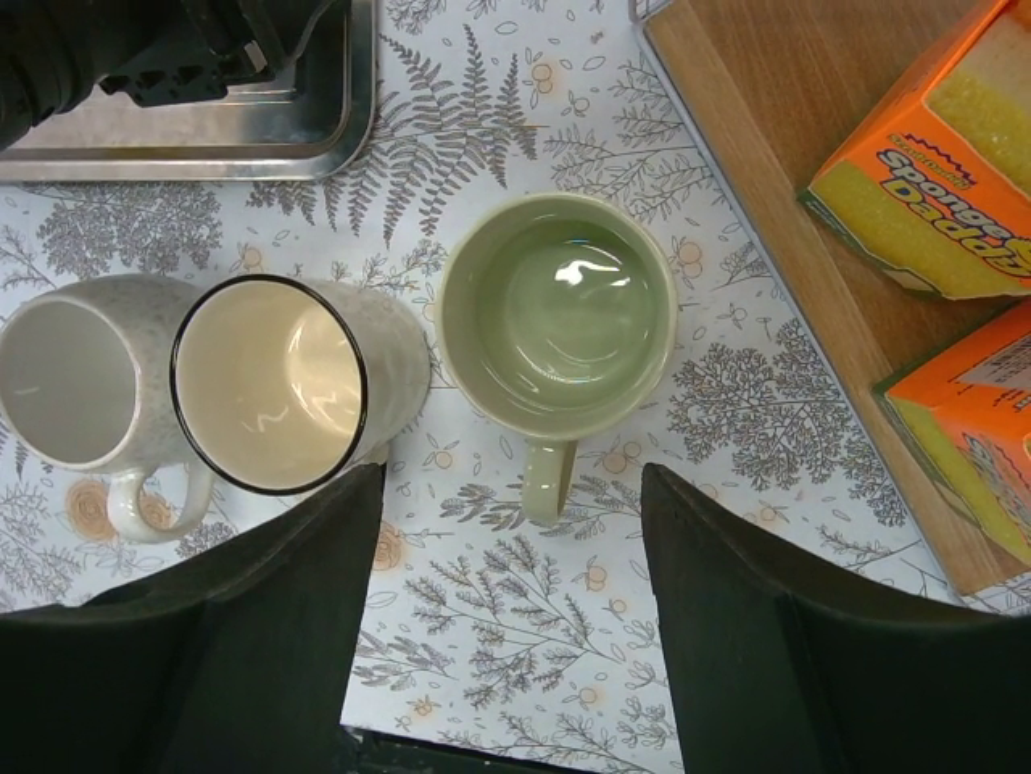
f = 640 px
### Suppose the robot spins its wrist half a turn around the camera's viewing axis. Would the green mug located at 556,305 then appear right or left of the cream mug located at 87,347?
left

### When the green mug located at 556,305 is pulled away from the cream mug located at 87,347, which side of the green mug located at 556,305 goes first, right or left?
right

